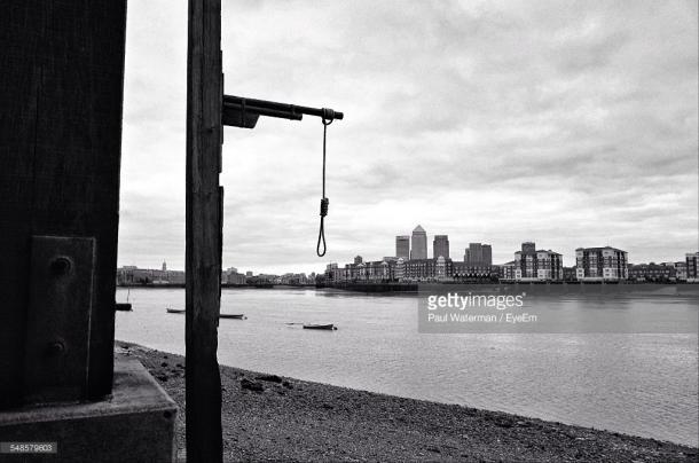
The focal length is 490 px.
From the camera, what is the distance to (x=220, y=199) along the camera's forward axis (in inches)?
107

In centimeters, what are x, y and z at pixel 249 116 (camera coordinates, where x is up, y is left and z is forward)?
(78, 68, 332)

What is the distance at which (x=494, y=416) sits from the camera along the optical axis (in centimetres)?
1356

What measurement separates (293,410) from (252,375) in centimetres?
658

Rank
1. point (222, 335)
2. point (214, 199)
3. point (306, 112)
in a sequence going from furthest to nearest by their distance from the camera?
point (222, 335), point (306, 112), point (214, 199)

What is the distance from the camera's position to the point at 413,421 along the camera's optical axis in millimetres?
12281

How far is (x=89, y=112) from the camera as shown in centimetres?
195

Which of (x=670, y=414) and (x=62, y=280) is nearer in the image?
(x=62, y=280)

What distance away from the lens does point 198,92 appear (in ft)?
8.89

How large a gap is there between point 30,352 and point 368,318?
6305cm

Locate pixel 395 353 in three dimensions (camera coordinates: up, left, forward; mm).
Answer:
(-7742, -2944, 31000)

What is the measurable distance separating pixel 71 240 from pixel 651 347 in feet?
135

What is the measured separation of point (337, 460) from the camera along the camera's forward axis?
25.8 feet

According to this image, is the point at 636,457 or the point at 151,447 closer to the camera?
the point at 151,447

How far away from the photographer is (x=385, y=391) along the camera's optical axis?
19.2 metres

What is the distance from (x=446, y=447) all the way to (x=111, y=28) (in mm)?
9640

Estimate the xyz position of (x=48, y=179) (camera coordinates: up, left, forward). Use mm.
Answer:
(200, 1152, 1871)

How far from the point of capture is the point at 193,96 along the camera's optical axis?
2717 mm

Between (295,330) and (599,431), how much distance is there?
1410 inches

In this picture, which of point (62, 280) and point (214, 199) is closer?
point (62, 280)

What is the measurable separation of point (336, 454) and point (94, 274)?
7.26 m

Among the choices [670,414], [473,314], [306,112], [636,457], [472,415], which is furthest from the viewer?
[473,314]

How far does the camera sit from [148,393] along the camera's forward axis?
80.0 inches
